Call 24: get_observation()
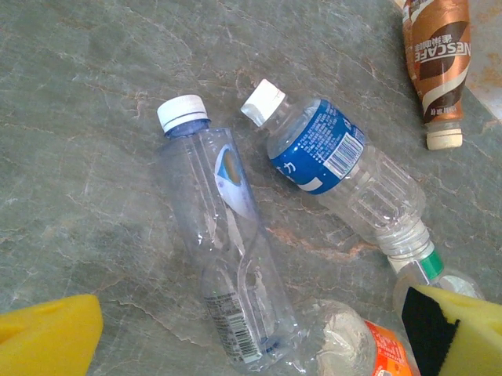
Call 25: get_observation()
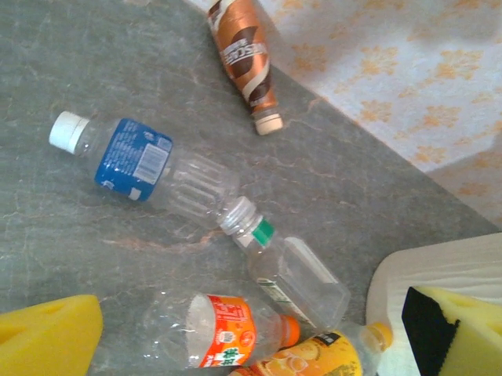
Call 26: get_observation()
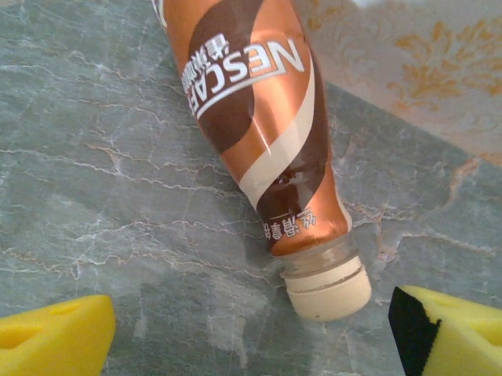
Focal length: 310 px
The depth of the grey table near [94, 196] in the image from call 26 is 0.13 m.
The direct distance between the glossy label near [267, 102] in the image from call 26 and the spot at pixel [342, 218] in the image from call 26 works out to 0.05 m.
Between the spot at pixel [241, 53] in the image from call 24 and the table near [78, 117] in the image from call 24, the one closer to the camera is the table near [78, 117] in the image from call 24.
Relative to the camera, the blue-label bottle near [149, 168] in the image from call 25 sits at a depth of 0.25 m.
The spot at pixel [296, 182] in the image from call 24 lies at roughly 0.24 m from the camera.
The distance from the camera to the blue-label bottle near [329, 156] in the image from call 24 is 0.22 m.
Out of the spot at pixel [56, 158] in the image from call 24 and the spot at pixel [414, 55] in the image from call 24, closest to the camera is the spot at pixel [56, 158] in the image from call 24.
